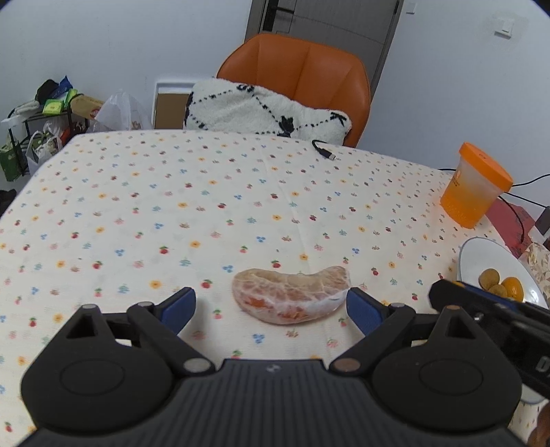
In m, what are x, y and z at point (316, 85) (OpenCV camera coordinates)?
(0.136, -0.447, 0.695)

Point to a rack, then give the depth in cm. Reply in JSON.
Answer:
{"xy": [70, 119], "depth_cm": 104.5}

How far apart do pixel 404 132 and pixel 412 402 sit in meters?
1.465

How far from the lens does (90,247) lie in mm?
170

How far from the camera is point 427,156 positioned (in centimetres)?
104.6

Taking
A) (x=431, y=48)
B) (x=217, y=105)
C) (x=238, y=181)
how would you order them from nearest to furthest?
(x=238, y=181) < (x=217, y=105) < (x=431, y=48)

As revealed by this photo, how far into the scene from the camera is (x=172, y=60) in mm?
1149

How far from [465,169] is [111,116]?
4.841 feet

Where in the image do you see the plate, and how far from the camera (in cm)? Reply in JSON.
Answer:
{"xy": [481, 250], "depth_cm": 22.1}

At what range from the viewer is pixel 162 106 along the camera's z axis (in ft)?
4.065

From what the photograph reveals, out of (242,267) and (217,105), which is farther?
(217,105)

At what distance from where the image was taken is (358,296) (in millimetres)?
130

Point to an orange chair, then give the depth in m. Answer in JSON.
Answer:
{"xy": [303, 68], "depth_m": 0.691}

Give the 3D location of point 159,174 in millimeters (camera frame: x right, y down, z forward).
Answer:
(-122, -60, 253)

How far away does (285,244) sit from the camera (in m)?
0.216

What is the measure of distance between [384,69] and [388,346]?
1761 millimetres

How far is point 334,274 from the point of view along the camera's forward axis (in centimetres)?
18.6

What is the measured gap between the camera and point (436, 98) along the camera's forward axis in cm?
92.8

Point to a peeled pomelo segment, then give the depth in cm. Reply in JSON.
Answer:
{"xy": [292, 296], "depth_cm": 15.6}

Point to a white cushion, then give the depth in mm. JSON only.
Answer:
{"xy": [261, 109], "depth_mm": 640}

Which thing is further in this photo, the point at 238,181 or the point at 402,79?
the point at 402,79

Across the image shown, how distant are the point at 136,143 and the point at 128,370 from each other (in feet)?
1.051
